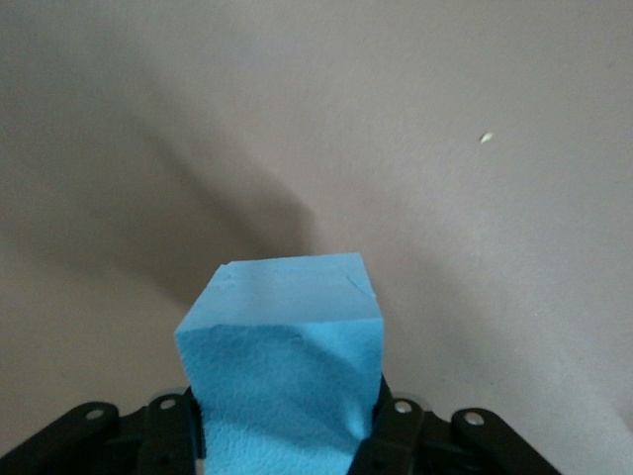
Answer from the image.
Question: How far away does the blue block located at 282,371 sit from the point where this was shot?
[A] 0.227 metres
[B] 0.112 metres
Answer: [B] 0.112 metres

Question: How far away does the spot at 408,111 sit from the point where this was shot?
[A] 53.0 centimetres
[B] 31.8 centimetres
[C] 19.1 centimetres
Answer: [C] 19.1 centimetres

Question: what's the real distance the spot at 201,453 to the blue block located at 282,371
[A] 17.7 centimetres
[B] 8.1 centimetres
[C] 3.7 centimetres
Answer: [C] 3.7 centimetres

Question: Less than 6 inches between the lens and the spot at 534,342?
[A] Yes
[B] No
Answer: [B] No

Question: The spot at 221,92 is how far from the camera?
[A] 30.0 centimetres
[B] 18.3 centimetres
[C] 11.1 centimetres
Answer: [B] 18.3 centimetres

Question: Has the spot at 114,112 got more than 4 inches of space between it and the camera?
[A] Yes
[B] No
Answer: [A] Yes

